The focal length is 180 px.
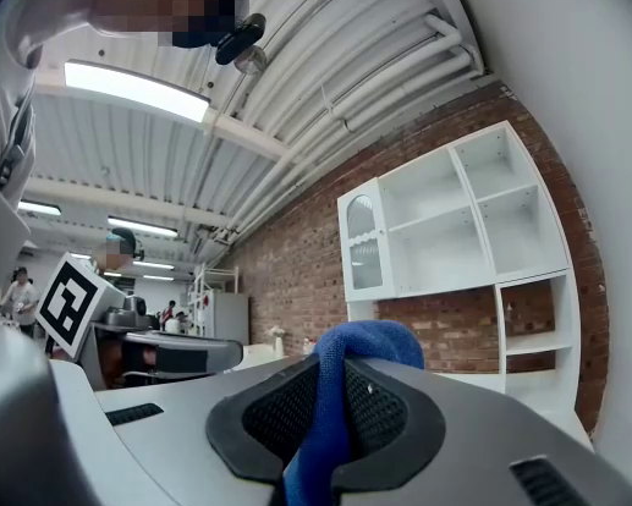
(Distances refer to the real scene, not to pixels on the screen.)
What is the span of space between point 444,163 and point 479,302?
2.364 ft

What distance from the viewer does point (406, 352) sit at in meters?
0.100

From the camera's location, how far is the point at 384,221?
85.2 cm

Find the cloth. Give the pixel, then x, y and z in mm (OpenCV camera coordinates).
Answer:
(353, 344), at (21, 52, 97)

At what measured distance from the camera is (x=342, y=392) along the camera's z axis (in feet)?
0.283

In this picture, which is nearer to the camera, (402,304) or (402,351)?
(402,351)

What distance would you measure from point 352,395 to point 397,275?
808 mm

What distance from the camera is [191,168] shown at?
79.05 inches

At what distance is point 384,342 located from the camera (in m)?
0.095

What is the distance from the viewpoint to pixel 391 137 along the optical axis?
1.266m

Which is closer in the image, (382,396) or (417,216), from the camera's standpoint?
(382,396)

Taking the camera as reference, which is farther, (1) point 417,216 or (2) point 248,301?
(2) point 248,301

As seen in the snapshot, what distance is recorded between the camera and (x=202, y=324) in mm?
2482

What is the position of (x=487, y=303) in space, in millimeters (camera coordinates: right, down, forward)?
(828, 237, 666)

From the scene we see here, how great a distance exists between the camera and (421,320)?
2.980 ft

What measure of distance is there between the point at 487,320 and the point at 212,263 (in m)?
5.283

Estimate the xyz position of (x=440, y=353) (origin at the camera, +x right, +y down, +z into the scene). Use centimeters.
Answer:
(66.5, 53.8, 78.2)

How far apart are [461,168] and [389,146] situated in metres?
0.814
